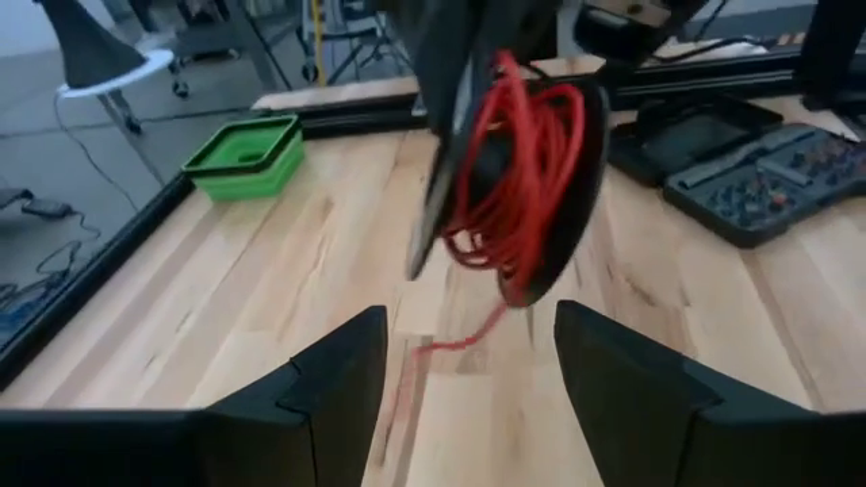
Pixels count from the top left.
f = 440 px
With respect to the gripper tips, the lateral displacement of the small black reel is 1 inch to the right.
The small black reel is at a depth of 4 inches.
